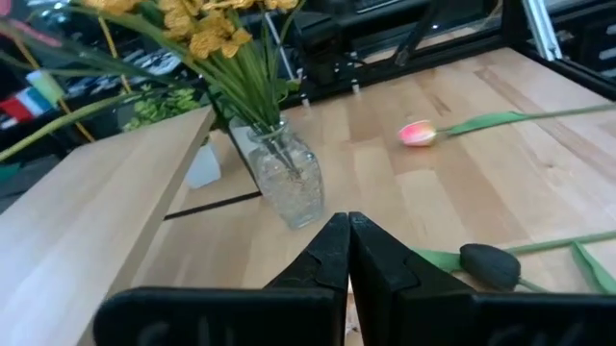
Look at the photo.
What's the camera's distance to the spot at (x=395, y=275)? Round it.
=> It's about 6 cm away.
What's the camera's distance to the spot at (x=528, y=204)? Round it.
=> It's about 31 cm away.
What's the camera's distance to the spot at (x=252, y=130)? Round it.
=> It's about 31 cm away.
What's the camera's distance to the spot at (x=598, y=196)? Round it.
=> It's about 29 cm away.
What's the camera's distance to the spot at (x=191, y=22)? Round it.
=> It's about 20 cm away.
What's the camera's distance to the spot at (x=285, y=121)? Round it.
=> It's about 33 cm away.
